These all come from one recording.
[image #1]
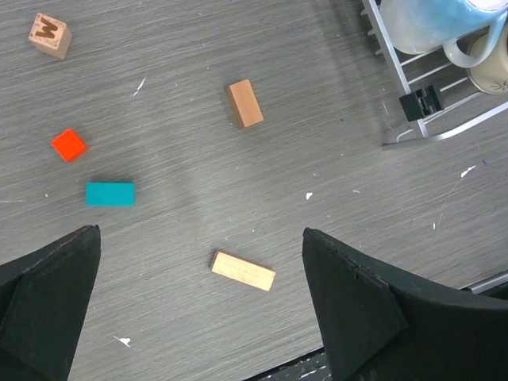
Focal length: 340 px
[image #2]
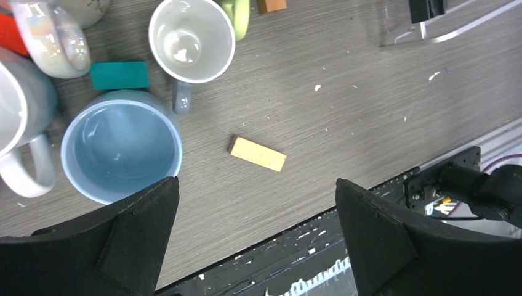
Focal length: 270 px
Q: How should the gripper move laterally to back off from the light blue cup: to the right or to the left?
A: right
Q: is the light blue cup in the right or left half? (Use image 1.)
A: right
